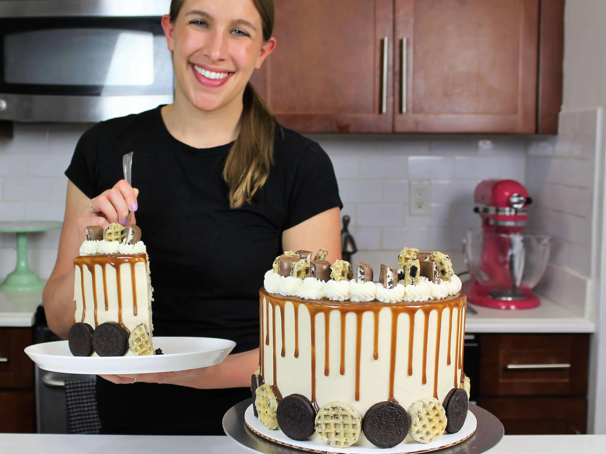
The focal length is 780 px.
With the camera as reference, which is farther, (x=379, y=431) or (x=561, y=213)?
(x=561, y=213)

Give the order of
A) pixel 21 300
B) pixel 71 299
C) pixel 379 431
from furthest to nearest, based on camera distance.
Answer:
pixel 21 300
pixel 71 299
pixel 379 431

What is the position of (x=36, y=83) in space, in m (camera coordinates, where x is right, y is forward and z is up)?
(-0.87, 2.50, 0.47)

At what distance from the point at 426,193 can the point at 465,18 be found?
2.19 feet

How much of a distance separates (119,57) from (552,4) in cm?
142

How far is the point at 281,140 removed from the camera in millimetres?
1579

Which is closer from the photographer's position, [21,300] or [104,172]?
[104,172]

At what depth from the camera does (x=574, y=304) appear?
8.03ft

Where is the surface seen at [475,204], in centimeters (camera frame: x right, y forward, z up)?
(65, 298, 8)

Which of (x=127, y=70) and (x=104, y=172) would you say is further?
(x=127, y=70)

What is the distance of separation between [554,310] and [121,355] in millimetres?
1682

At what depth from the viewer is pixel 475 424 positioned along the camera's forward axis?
999 mm

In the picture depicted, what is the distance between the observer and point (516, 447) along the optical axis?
130cm

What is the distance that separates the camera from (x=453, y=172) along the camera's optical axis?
297cm

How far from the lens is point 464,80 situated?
261 cm

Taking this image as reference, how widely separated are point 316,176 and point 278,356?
64 centimetres

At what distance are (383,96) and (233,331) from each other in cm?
129

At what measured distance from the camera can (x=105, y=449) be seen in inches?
48.7

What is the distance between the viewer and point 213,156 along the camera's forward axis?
5.08 feet

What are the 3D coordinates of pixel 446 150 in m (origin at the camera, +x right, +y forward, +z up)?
(0.53, 2.96, 0.29)

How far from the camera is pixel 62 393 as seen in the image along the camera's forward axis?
230 cm

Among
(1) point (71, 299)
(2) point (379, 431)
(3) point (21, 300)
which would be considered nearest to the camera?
(2) point (379, 431)

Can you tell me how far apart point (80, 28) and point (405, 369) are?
1.94 meters
